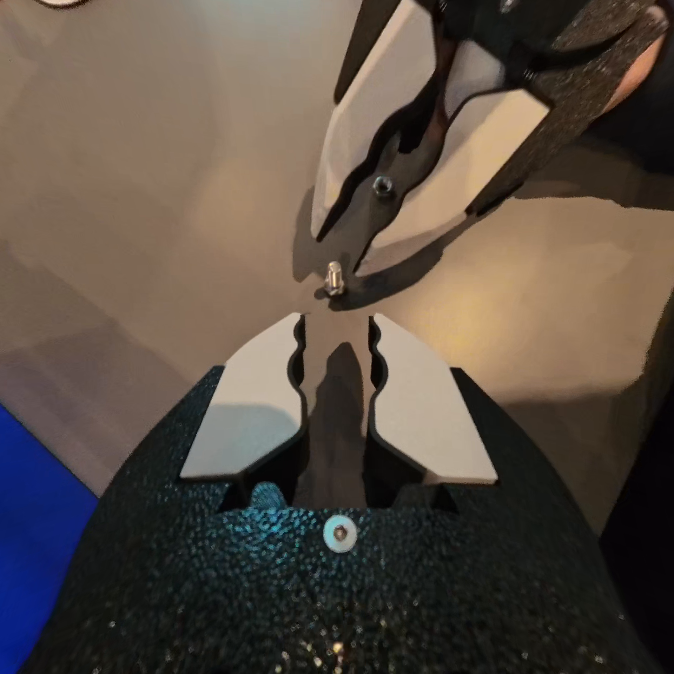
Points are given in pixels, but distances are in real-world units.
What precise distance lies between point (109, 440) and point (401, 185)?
25.1cm

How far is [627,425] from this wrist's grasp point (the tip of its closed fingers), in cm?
18.4

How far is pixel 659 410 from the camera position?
0.17m

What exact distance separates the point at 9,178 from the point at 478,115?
0.31 meters

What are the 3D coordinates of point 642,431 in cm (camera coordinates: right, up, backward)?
(17.9, -5.5, -16.6)

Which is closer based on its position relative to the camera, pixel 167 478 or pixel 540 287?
pixel 167 478

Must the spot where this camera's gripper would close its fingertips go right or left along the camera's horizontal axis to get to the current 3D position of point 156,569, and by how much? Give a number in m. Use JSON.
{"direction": "left", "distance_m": 0.029}

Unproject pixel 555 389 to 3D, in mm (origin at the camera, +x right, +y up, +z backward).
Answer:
(133, -32, -172)

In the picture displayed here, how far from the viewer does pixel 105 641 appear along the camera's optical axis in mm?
38

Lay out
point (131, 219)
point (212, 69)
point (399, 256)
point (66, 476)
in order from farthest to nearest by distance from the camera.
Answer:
point (212, 69) > point (131, 219) > point (66, 476) > point (399, 256)

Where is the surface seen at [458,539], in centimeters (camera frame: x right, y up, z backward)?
(2.1, -3.5, -4.9)

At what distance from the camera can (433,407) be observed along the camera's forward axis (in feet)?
0.26

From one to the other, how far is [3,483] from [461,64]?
0.28 m

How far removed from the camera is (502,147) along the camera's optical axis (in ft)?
0.35

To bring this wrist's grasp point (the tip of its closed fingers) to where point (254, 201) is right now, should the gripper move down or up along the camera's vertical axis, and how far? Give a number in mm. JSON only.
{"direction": "up", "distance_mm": 86}

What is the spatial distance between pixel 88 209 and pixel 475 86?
0.817ft

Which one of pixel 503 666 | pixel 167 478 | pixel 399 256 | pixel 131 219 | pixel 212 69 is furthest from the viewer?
pixel 212 69

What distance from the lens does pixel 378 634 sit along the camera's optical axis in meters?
0.04

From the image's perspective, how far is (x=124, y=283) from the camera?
0.625ft

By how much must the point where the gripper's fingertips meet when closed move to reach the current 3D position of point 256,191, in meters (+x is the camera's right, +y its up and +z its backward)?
(-0.057, 0.095, -0.057)

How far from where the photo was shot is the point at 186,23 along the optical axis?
0.23 meters

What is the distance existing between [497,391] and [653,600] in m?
0.10

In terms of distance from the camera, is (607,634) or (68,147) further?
(68,147)

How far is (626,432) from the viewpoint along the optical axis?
0.17 metres

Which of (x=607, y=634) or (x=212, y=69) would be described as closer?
(x=607, y=634)

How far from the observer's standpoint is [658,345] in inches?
6.88

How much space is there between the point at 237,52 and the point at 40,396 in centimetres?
28.7
